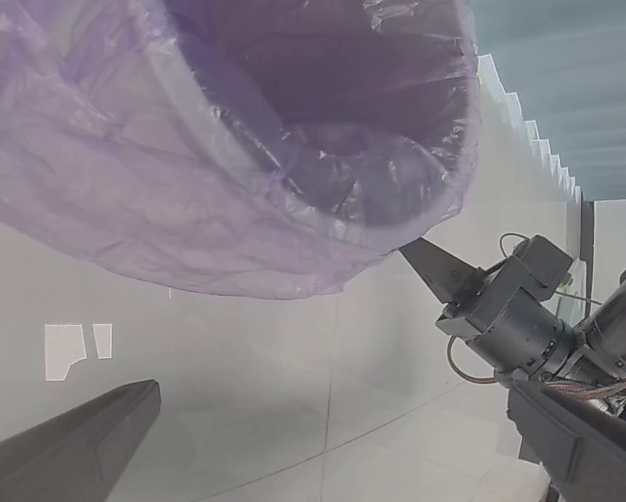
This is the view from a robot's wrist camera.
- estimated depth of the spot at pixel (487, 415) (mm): 939
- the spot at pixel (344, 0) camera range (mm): 204
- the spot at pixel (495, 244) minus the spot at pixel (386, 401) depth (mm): 299
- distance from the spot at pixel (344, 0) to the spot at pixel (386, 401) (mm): 570
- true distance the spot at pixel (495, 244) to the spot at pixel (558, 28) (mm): 527
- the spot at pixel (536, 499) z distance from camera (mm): 1738
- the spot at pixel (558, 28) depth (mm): 558
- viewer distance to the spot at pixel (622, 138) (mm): 1013
